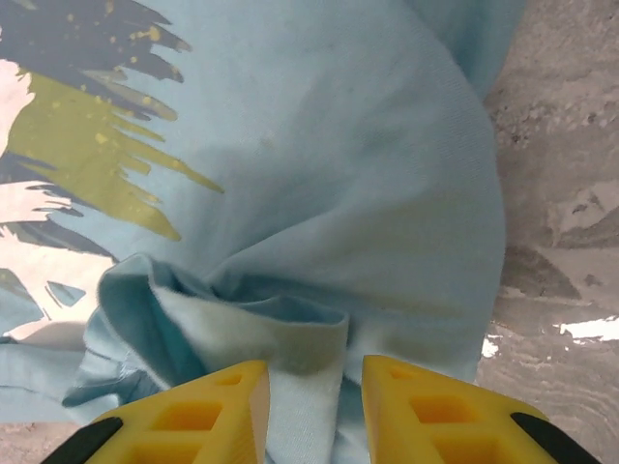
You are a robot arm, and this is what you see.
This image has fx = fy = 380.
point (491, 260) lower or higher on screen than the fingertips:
higher
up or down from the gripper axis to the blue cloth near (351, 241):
up
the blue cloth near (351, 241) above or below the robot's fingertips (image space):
above
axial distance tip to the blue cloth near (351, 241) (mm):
19
